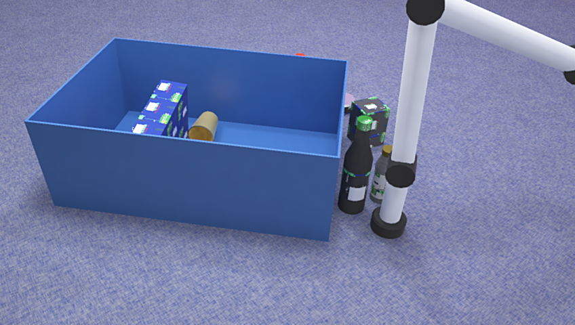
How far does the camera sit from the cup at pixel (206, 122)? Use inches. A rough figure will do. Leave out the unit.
47
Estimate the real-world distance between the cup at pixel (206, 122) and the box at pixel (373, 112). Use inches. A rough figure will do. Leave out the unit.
17
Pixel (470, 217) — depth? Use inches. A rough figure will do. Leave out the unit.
42
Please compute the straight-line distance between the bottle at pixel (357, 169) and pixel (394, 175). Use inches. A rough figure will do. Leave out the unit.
4
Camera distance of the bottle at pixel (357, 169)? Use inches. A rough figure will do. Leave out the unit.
38
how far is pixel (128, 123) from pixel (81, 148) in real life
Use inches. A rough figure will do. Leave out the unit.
15
